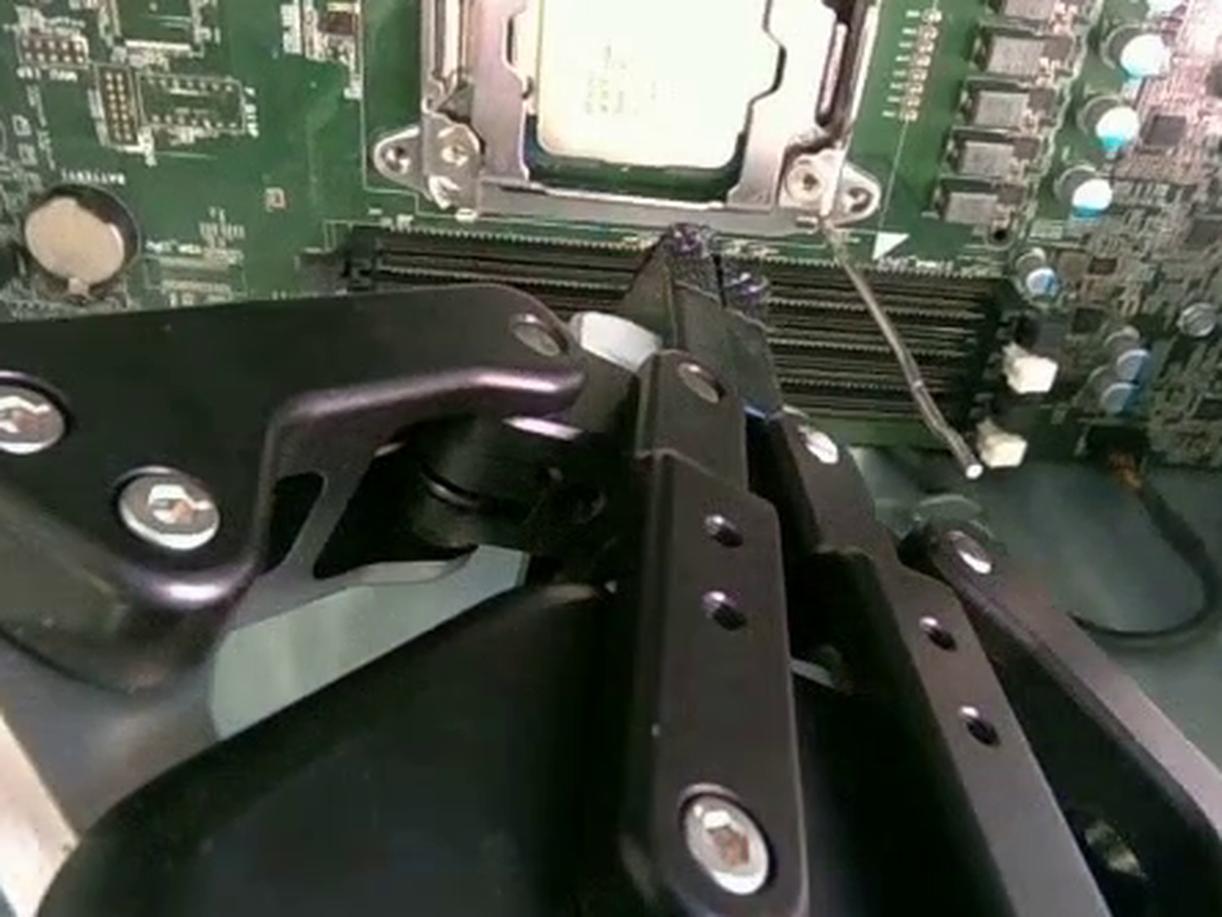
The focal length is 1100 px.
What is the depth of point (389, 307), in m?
0.104
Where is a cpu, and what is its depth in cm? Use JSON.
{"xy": [653, 37], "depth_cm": 19.8}
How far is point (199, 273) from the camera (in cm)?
23.5
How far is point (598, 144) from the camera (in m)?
0.210
